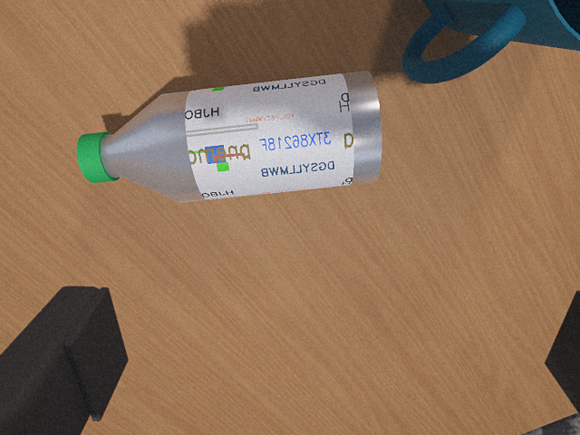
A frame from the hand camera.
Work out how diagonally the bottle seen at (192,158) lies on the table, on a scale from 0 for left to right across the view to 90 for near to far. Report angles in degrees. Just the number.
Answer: 6
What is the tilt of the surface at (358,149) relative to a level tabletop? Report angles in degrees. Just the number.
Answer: 3
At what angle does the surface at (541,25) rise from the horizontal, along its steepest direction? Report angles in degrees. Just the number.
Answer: 90
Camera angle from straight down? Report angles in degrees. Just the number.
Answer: 28
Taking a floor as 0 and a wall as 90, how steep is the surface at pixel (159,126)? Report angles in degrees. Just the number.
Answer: 40
